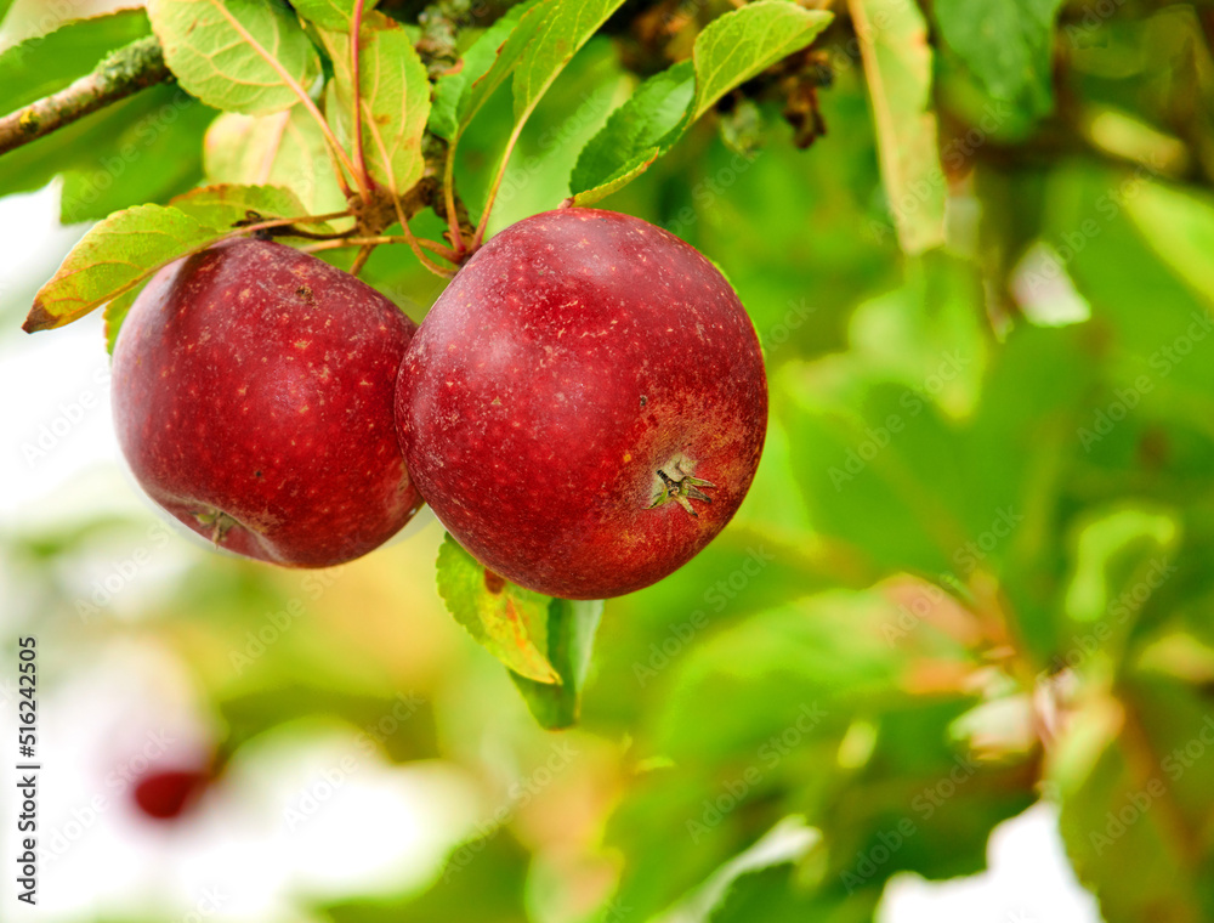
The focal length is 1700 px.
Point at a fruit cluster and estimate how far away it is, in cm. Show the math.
Location: (453, 408)
Endpoints: (118, 398), (764, 408)
Size in the image = sqrt((764 - 118)^2 + (408 - 398)^2) = 646 px
Physical size: about 11.9 cm
Distance from the camera = focal length * physical size / size in the image = 1700 * 11.9 / 646 = 31.3 cm
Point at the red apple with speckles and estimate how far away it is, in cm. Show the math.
Location: (585, 402)
Endpoints: (560, 595), (611, 213)
Size in the image = sqrt((611 - 560)^2 + (595 - 213)^2) = 385 px
Physical size: about 6.9 cm
Distance from the camera = focal length * physical size / size in the image = 1700 * 6.9 / 385 = 30.5 cm
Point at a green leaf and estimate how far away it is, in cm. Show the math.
Location: (117, 261)
Endpoints: (24, 324), (192, 217)
Size in the image = sqrt((192 - 24)^2 + (324 - 217)^2) = 199 px
Physical size: about 3.7 cm
Distance from the camera = focal length * physical size / size in the image = 1700 * 3.7 / 199 = 31.6 cm
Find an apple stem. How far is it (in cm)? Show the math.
Location: (376, 243)
Endpoints: (300, 247), (454, 270)
Size in the image = sqrt((454 - 300)^2 + (270 - 247)^2) = 156 px
Physical size: about 3.1 cm
Distance from the camera = focal length * physical size / size in the image = 1700 * 3.1 / 156 = 33.8 cm
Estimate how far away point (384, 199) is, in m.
0.351
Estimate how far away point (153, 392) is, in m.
0.325
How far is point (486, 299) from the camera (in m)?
0.303
